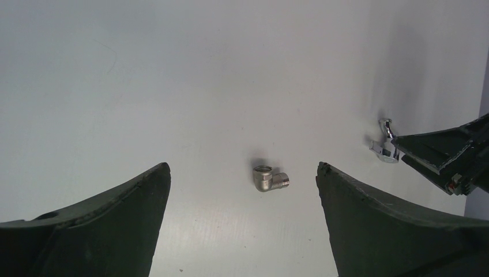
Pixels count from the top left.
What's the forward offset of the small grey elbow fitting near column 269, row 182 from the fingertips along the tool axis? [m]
For the fingertips to be even with the small grey elbow fitting near column 269, row 182, the arm must advance 0.073 meters.
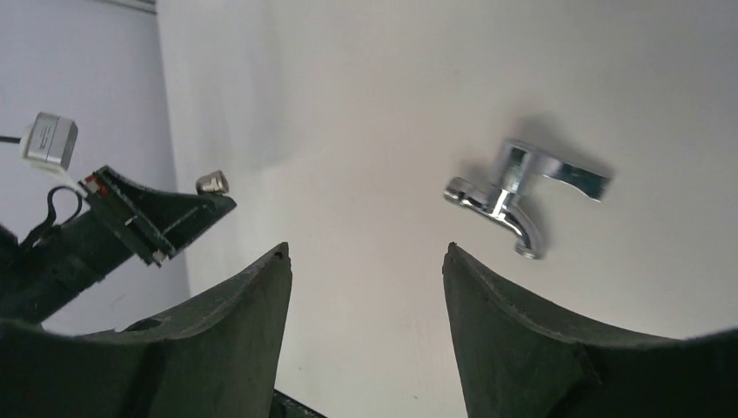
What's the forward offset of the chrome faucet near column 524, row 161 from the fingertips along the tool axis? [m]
For the fingertips to be even with the chrome faucet near column 524, row 161, the arm must advance 0.085 meters.
